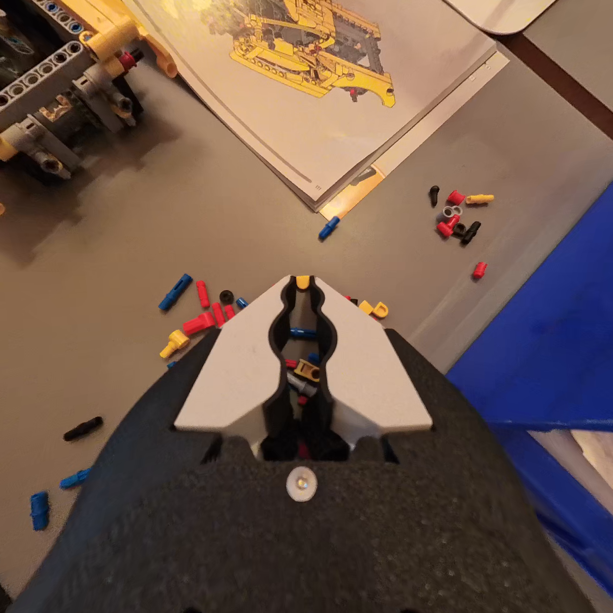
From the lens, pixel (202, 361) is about 82 mm away.
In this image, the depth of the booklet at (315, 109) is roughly 172 mm.
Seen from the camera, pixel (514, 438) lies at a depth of 96 mm.
